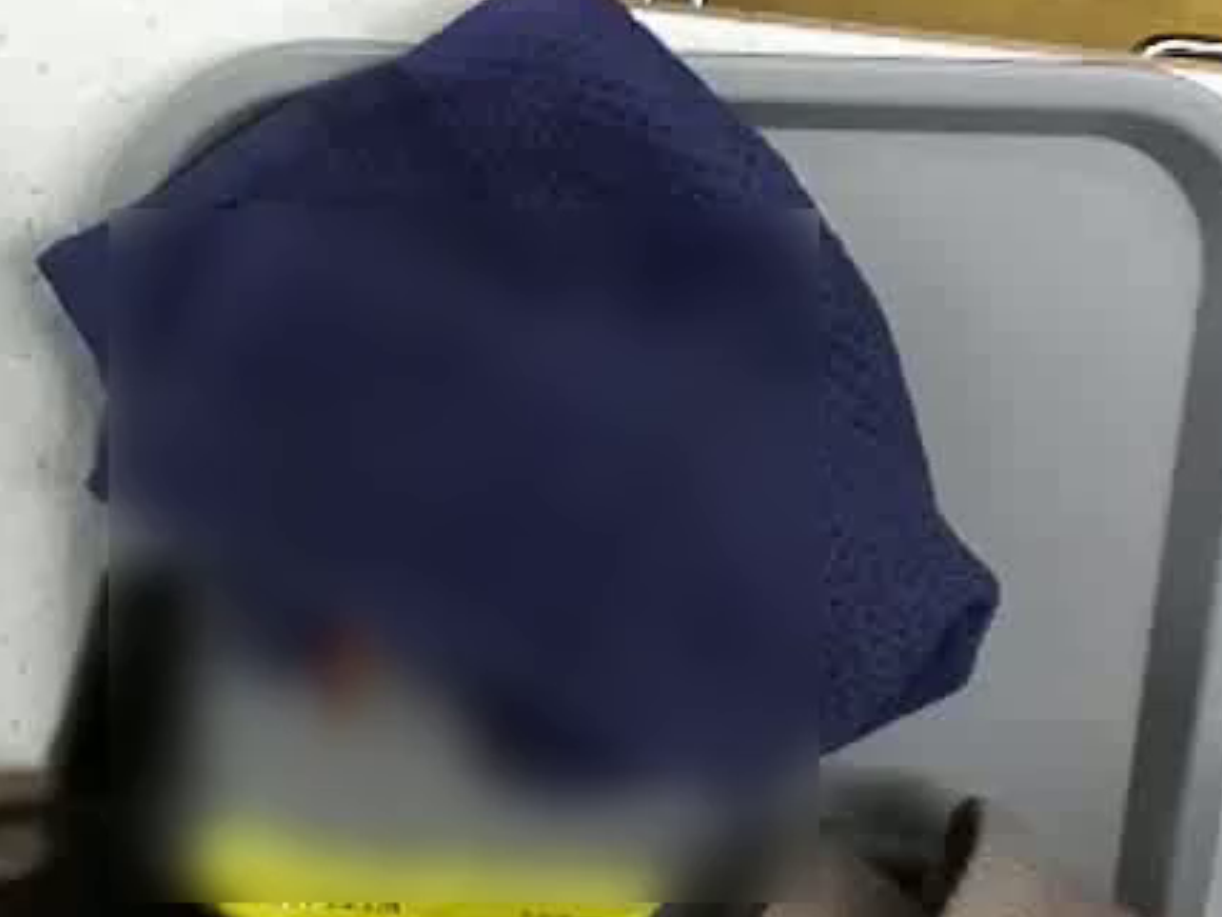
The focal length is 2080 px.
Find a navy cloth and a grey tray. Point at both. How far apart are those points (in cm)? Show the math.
Navy cloth: pixel (509, 432), depth ≈ 49.2 cm
Grey tray: pixel (1054, 198), depth ≈ 53.3 cm
Gap across the image ≈ 15.4 cm
Depth gap = 53.3 - 49.2 = 4.1 cm
Total distance = sqrt(gap across the image^2 + depth gap^2) = sqrt(15.4^2 + 4.1^2) = 15.9 cm
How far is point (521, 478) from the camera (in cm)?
49.4
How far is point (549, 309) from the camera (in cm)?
50.2
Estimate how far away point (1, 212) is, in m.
0.525
